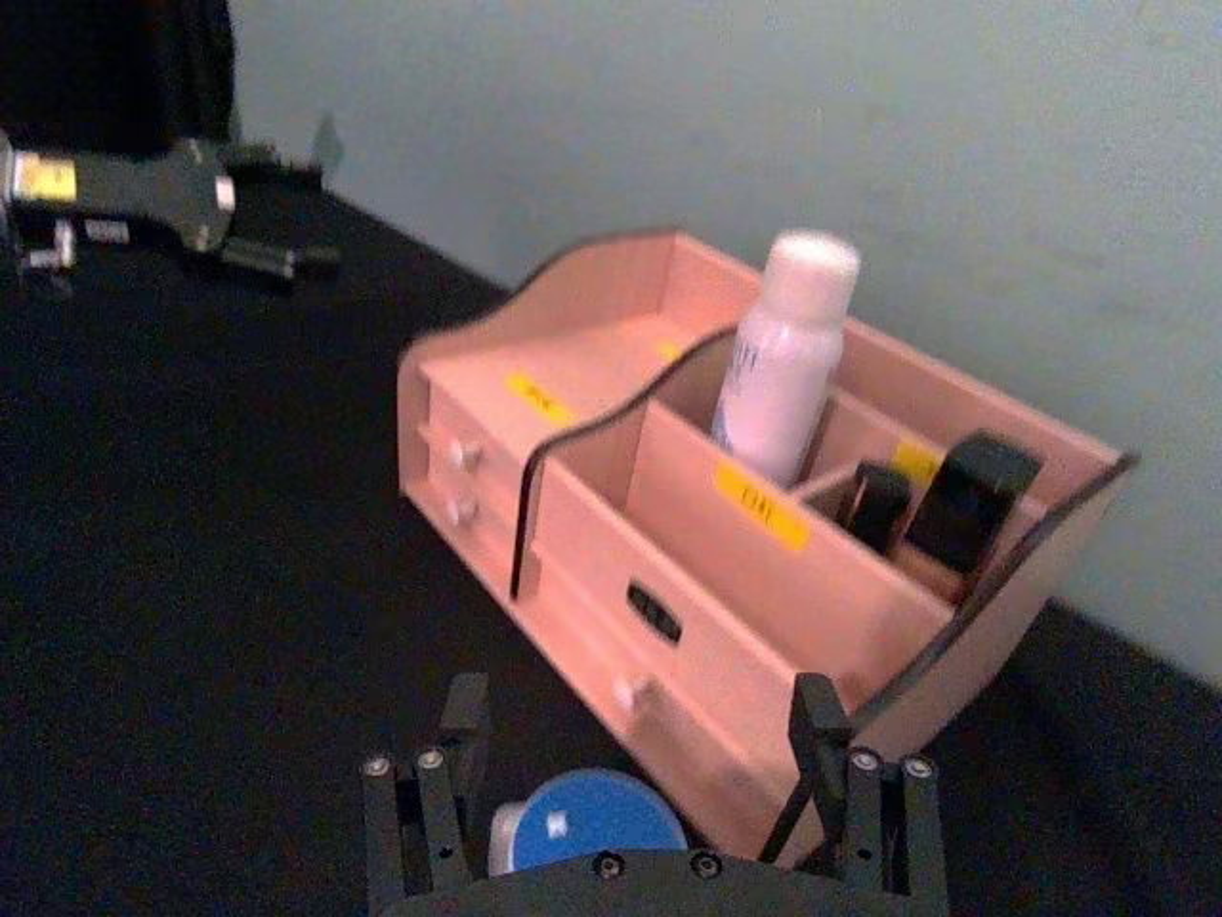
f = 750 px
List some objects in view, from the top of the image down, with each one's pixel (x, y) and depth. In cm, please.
white spray bottle: [772, 398]; 30.8 cm
pink desk organizer: [556, 440]; 32.6 cm

